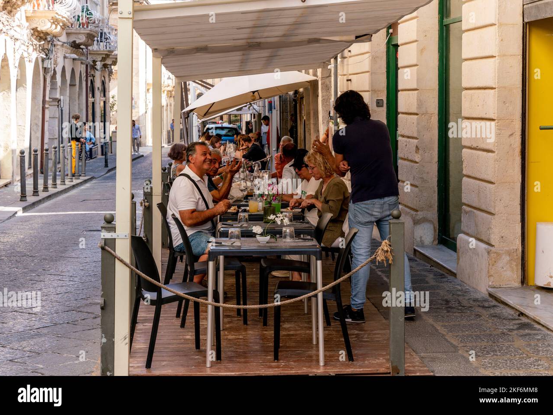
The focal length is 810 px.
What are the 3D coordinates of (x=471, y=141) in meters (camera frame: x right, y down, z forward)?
(1.93, -0.65, 8.04)

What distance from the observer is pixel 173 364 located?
5517 millimetres

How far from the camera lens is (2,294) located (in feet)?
27.3

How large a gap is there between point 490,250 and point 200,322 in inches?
111

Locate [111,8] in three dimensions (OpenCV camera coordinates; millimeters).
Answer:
(-9347, -11251, 46046)

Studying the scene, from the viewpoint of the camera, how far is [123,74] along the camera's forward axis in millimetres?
5025

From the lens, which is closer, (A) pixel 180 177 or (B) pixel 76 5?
(A) pixel 180 177

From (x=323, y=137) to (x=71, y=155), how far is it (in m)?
14.5

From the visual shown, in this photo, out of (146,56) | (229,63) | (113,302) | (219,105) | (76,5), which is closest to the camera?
(113,302)

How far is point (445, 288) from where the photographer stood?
8.07m

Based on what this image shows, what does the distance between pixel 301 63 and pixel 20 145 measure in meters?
14.2

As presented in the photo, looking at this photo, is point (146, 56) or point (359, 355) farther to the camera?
point (146, 56)

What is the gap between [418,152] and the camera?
10.3 meters

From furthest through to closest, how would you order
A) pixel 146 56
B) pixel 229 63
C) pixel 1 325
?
pixel 146 56, pixel 229 63, pixel 1 325

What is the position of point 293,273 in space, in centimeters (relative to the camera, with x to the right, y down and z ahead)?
(16, 61, 750)

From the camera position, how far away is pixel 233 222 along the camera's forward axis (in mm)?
6899

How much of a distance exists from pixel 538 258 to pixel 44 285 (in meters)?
5.08

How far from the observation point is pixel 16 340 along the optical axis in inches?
257

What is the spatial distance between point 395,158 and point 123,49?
795cm

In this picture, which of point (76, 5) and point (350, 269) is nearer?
point (350, 269)

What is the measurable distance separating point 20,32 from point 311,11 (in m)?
17.5

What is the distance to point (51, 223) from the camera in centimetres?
1387

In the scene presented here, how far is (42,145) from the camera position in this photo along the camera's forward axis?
82.1ft
